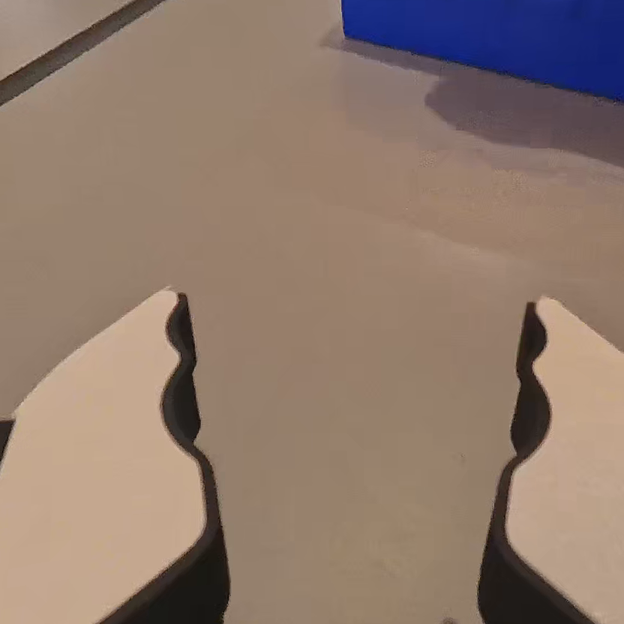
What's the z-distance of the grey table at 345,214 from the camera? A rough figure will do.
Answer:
14 in.
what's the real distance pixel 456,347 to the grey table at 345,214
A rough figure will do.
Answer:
5 in.
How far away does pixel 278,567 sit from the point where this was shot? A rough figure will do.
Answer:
9 in.
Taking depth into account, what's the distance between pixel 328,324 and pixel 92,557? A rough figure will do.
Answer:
9 in.
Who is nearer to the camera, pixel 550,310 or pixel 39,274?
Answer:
Pixel 550,310.
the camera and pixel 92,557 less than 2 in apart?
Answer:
No.
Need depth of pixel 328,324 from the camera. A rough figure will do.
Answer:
12 in.
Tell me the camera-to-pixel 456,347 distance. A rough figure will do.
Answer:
12 in.
